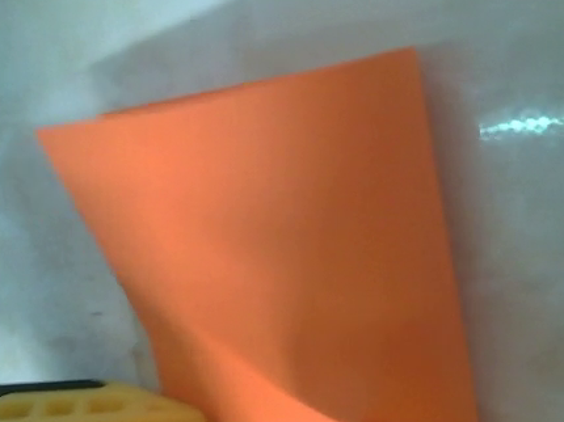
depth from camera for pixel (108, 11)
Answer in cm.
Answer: roughly 11.5 centimeters
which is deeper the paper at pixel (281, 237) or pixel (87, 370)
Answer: pixel (87, 370)
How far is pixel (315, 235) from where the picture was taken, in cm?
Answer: roughly 9.3 centimeters
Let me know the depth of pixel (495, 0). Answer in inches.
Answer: roughly 2.7 inches
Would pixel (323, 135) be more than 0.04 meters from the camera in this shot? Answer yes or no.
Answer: yes
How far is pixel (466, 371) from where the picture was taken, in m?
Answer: roughly 0.082 meters
